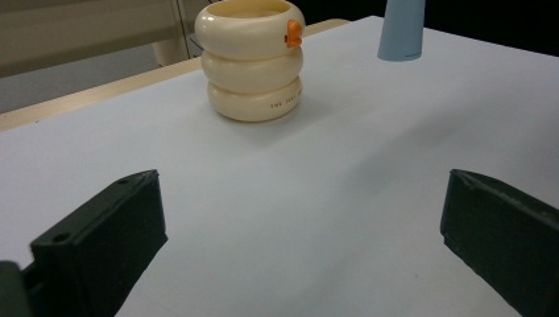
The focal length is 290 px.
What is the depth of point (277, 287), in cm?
17.2
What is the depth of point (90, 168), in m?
0.25
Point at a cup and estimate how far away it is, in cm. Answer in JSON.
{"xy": [252, 60], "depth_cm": 25.5}
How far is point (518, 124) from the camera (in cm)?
29.0
